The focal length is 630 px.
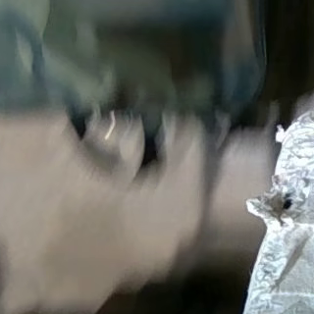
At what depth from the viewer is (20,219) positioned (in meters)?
0.945

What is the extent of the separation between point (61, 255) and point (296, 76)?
0.412 metres

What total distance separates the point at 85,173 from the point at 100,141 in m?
0.049

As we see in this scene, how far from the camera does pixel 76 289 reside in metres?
0.908

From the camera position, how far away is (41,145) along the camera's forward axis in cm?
91.8

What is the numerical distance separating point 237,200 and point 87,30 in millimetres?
274

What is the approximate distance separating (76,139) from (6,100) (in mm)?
191

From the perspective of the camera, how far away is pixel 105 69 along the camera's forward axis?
651 mm

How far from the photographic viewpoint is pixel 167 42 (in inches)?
24.19

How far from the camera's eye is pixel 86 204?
88.9 cm

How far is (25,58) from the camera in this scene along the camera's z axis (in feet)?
2.281

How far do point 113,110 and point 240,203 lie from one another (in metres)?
0.219

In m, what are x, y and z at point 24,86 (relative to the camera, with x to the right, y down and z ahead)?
(-0.132, -0.072, 0.700)

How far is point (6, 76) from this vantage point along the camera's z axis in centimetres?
70.8

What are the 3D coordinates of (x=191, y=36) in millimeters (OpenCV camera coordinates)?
(33, -112, 602)

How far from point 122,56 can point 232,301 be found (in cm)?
33.7

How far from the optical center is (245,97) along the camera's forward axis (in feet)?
1.919

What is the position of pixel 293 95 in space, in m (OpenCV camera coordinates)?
(0.161, -0.072, 0.738)
